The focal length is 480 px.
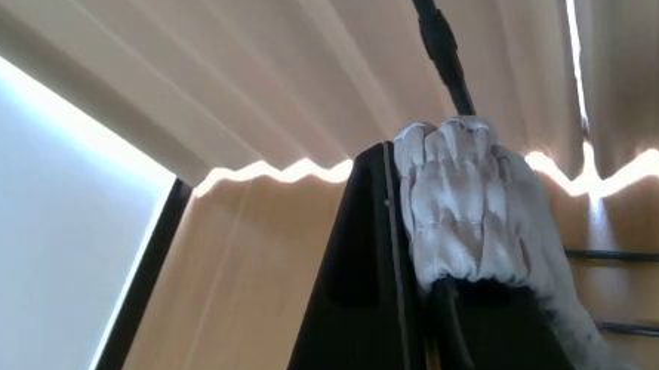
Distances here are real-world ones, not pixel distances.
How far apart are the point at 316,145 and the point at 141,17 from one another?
0.588 meters

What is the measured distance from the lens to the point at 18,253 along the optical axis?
1.492 meters

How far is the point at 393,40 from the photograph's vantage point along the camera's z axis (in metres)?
0.977

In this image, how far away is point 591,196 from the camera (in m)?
1.192

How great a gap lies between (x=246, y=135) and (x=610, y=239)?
41.82 inches

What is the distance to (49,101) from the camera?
1.505 m

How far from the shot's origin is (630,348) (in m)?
0.990

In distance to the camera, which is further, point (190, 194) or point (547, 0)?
point (190, 194)

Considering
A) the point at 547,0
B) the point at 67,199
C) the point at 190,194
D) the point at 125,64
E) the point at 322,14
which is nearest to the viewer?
the point at 547,0

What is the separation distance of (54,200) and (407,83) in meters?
1.151

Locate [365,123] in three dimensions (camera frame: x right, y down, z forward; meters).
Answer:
(0.095, -0.164, 1.281)

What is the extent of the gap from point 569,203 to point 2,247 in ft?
5.142

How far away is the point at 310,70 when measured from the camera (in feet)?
3.760

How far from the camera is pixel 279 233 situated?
5.427ft

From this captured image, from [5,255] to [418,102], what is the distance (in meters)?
1.243

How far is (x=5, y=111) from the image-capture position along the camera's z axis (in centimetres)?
142.0

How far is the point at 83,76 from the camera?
4.676ft

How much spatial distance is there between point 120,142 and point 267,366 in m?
0.890

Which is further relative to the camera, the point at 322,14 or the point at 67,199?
the point at 67,199

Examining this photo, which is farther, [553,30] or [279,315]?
[279,315]

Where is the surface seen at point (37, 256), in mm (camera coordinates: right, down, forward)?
(-873, 215, 1534)

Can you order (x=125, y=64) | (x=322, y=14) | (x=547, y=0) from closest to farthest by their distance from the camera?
(x=547, y=0)
(x=322, y=14)
(x=125, y=64)

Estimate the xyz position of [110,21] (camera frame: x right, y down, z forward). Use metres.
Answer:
(-0.509, -0.384, 1.174)
